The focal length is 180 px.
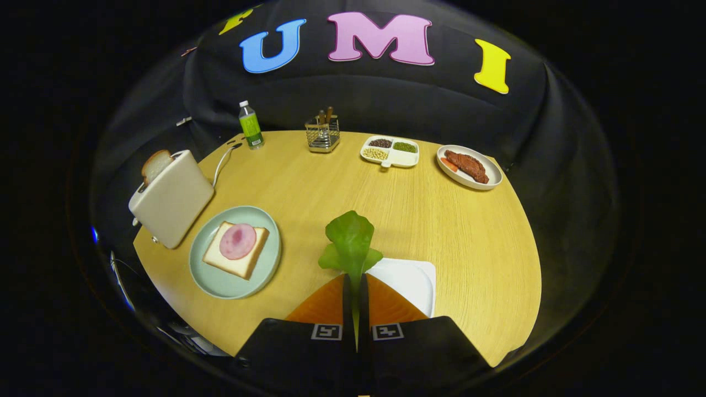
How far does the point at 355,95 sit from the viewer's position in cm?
54.0

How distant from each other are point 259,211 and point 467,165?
0.51 metres

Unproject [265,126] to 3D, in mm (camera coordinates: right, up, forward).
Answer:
(-439, 429, 693)

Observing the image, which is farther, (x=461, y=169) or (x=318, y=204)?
(x=461, y=169)

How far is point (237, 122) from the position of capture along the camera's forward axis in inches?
27.38

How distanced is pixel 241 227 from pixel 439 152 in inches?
20.96

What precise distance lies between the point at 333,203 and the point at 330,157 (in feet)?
0.69

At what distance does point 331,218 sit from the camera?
0.33 meters

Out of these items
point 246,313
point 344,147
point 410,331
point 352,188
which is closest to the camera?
point 410,331

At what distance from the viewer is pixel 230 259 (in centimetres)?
22.2

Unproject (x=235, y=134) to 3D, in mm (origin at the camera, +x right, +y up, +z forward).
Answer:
(-682, 457, 756)

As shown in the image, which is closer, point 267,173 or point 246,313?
point 246,313

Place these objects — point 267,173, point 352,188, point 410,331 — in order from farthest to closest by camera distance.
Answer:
point 267,173, point 352,188, point 410,331

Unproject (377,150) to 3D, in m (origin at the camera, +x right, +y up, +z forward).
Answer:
(0.054, 0.178, 0.486)

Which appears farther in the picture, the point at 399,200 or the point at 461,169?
the point at 461,169

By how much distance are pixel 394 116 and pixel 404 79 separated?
178 mm

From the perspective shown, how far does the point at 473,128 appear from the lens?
1.802ft

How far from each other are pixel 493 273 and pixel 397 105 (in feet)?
2.11

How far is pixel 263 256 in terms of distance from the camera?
0.25 metres

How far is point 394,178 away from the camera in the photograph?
0.42m

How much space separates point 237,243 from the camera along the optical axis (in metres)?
0.24

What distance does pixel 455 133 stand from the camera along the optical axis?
1.926 ft

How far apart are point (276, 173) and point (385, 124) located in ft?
1.47
